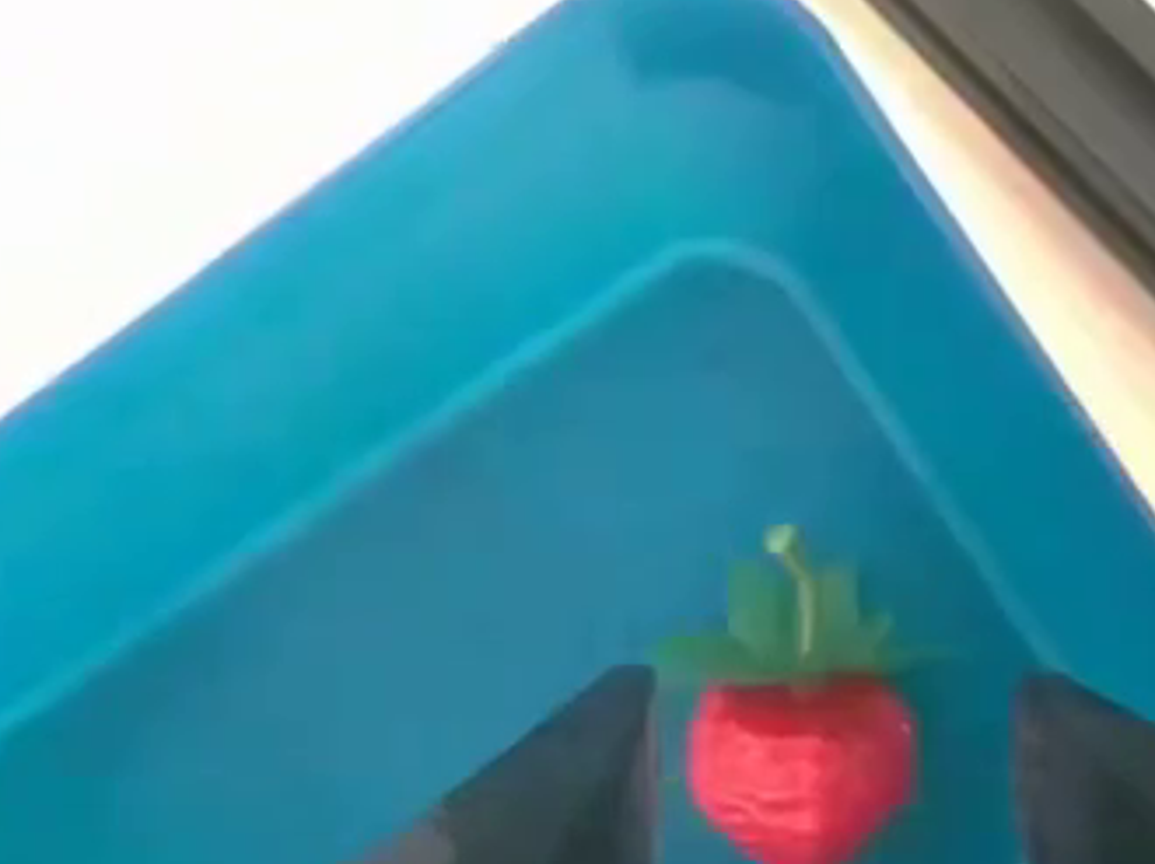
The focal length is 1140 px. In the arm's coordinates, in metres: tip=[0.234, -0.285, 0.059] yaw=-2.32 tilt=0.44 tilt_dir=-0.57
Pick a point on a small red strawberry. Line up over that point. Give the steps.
Small red strawberry: pixel (803, 736)
Spot straight below the gripper: (828, 722)
Error right in the picture ≈ -0.003 m
Error up in the picture ≈ -0.001 m
Picture right, in the arm's axes = (cos(yaw), sin(yaw)) = (cos(-2.32), sin(-2.32)) = (-0.681, -0.732)
Picture up, in the arm's axes = (-sin(yaw), cos(yaw)) = (0.732, -0.681)
Move = error right · picture right + error up · picture up = -0.003 · (-0.681, -0.732) + (-0.001) · (0.732, -0.681) = (0.001, 0.003) m
Target = tip + move = (0.234, -0.285) + (0.001, 0.003) = (0.235, -0.282) m
Length of the move = √(0.001² + 0.003²) = 0.003 m
Already lined up (within 0.02 m)? 0.003 < 0.02, so yes
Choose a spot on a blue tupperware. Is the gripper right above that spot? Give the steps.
Blue tupperware: pixel (614, 334)
Spot straight below the gripper: (828, 722)
Error right in the picture ≈ -0.034 m
Error up in the picture ≈ 0.060 m
Picture right, in the arm's axes = (cos(yaw), sin(yaw)) = (cos(-2.32), sin(-2.32)) = (-0.681, -0.732)
Picture up, in the arm's axes = (-sin(yaw), cos(yaw)) = (0.732, -0.681)
Move = error right · picture right + error up · picture up = -0.034 · (-0.681, -0.732) + 0.060 · (0.732, -0.681) = (0.067, -0.016) m
Target = tip + move = (0.234, -0.285) + (0.067, -0.016) = (0.301, -0.301) m
Length of the move = √(0.067² + (-0.016)²) = 0.069 m
Lined up (within 0.02 m)? 0.069 ≥ 0.02, so no
